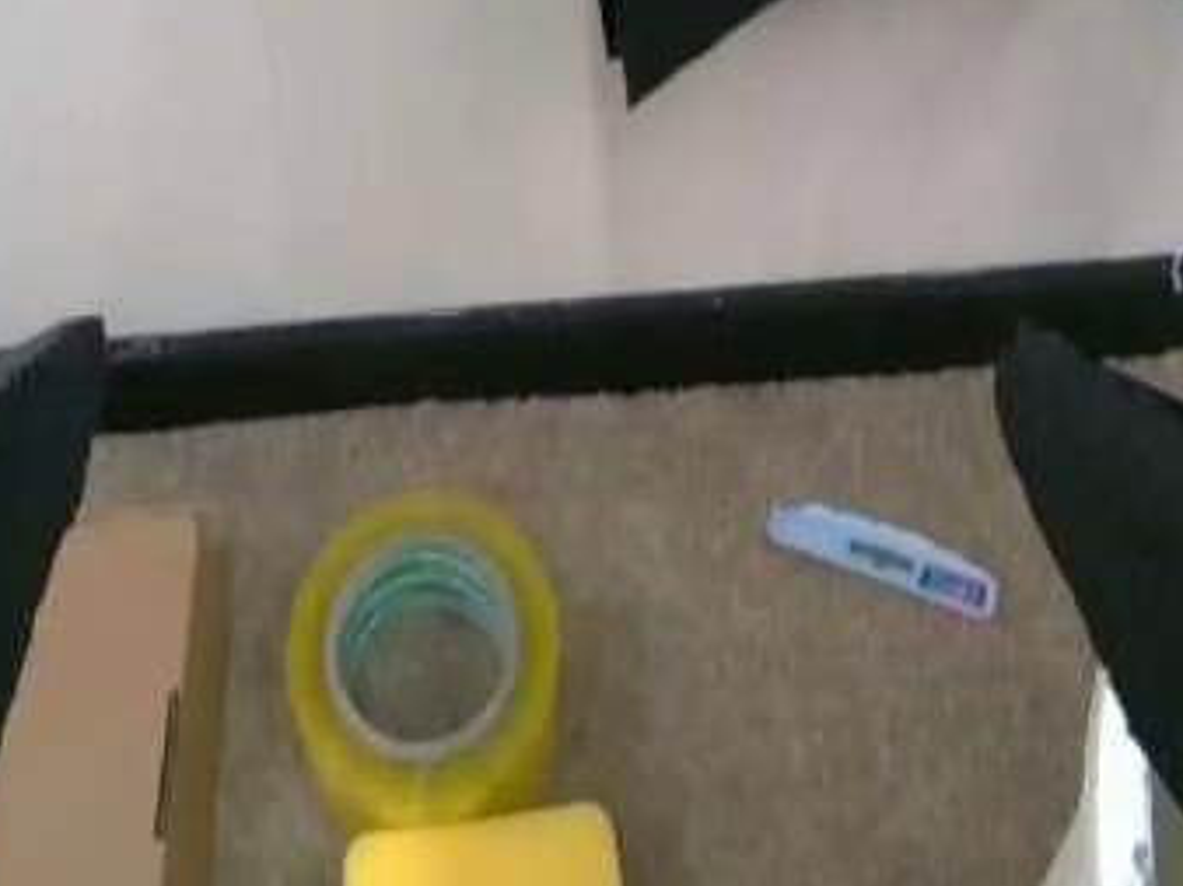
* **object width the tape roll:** 11.9 centimeters.
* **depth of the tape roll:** 52.8 centimeters.
